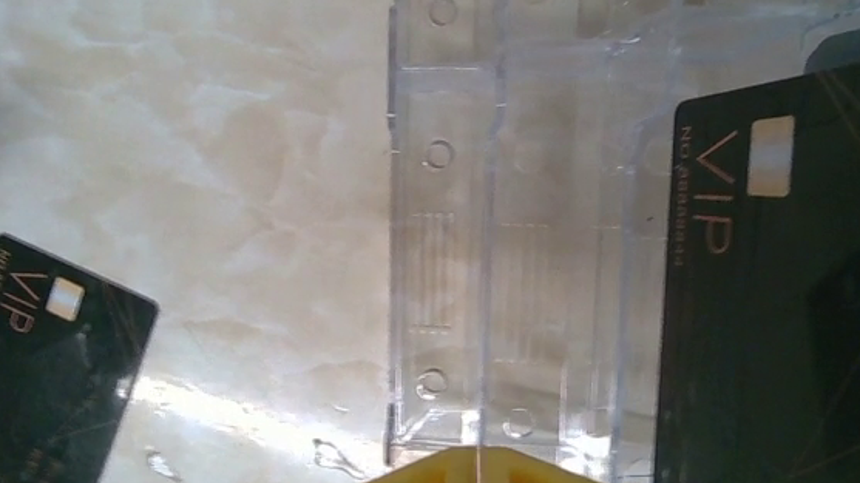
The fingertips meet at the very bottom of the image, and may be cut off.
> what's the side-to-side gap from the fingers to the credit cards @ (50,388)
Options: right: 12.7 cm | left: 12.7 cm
left: 12.7 cm
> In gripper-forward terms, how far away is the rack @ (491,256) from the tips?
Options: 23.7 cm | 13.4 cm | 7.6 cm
7.6 cm
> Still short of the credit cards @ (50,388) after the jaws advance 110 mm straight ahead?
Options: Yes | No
No
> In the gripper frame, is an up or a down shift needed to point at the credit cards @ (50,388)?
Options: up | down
down
